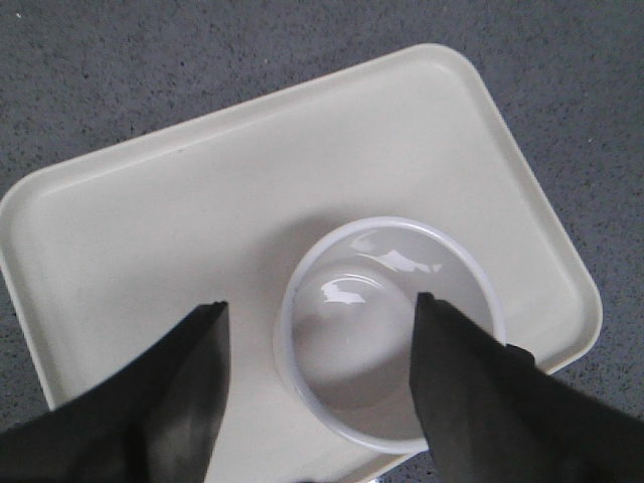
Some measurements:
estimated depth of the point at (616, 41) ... 14.9in.
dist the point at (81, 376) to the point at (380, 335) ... 6.3in.
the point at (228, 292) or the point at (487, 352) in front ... The point at (487, 352).
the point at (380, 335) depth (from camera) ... 11.2in.
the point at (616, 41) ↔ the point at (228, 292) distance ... 13.5in.
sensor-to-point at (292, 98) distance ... 12.1in.
